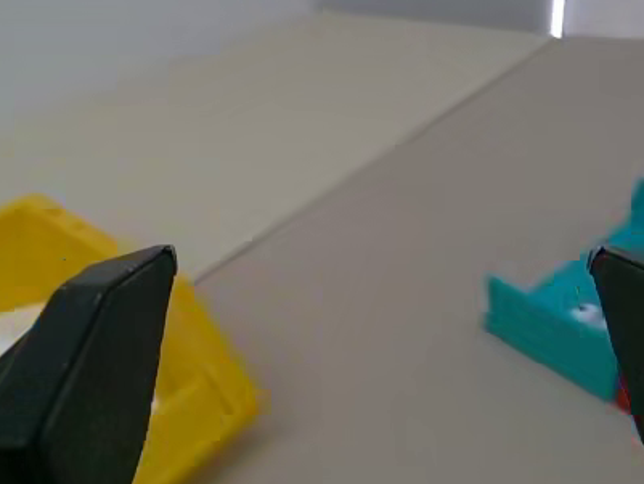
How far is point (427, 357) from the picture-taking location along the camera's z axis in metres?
0.306

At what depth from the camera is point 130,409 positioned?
81mm

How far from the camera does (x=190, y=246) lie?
0.414m

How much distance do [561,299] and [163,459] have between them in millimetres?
215

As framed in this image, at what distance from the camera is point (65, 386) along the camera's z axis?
2.54 inches

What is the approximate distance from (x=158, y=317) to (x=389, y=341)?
0.235 meters

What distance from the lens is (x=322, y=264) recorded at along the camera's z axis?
38.3 centimetres

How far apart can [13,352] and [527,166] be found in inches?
17.71

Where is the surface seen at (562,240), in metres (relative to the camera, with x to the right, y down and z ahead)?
(0.147, -0.001, 0.384)

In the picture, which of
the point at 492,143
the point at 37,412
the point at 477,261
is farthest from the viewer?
the point at 492,143

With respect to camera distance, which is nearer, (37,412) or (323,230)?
(37,412)

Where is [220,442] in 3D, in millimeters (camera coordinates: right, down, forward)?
(-39, 77, 241)

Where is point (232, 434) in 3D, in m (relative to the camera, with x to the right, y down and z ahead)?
(-0.035, 0.075, 0.246)

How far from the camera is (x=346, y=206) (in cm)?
44.4

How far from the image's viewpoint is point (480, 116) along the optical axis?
56.1 centimetres

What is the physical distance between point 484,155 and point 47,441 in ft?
1.537

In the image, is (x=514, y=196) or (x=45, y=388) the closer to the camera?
(x=45, y=388)

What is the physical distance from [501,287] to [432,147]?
0.762ft

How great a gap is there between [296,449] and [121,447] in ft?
0.643

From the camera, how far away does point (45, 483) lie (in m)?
0.061

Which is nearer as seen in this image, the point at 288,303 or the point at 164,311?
the point at 164,311

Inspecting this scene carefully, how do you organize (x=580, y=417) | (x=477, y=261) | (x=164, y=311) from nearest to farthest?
1. (x=164, y=311)
2. (x=580, y=417)
3. (x=477, y=261)

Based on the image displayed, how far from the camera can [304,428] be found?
273mm
